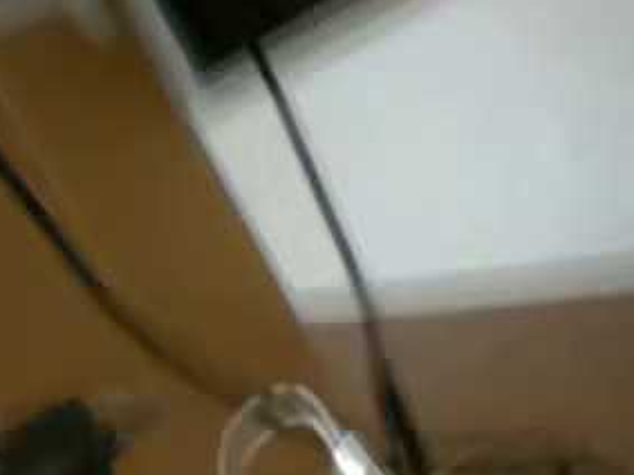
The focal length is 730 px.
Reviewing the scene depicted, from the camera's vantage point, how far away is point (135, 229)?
1.097m

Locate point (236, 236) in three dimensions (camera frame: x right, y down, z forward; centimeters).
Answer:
(-12.0, -0.4, 118.7)

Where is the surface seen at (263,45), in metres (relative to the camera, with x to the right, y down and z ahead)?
(-0.070, -0.263, 1.007)

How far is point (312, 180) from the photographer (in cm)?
104.8

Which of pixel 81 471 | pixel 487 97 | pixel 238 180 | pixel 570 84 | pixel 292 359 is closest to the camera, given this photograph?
pixel 81 471

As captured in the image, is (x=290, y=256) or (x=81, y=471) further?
(x=290, y=256)

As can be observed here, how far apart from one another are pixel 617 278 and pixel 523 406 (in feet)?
0.636

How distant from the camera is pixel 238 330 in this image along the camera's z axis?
116.6cm

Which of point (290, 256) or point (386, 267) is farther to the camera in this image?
point (290, 256)

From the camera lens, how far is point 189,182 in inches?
45.36

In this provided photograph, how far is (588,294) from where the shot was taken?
707 mm

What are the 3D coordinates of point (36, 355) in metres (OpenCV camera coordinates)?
(-0.346, 0.146, 1.010)

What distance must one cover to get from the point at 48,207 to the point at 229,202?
0.873 feet

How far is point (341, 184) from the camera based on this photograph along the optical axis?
99.9 cm

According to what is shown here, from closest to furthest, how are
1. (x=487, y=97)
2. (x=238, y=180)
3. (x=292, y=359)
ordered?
(x=487, y=97)
(x=292, y=359)
(x=238, y=180)

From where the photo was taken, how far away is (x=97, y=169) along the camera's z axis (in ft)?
3.522

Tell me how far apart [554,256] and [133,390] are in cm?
60.9

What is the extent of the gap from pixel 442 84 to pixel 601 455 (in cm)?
43.9

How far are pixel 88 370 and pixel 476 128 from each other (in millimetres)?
611

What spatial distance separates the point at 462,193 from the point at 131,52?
1.845ft

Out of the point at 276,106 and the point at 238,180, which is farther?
the point at 238,180

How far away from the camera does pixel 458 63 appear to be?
0.755 meters

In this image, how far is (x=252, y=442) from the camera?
816mm
